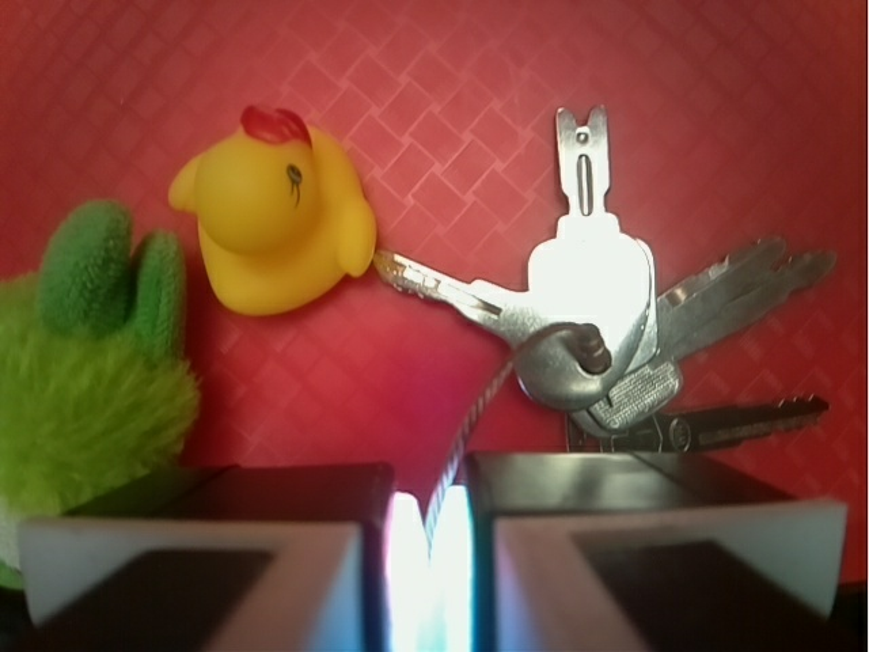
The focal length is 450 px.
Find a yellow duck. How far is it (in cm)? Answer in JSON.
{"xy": [276, 197], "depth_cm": 6.3}
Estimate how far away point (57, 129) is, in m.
0.089
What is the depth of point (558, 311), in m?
0.084
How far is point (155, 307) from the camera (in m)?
0.074
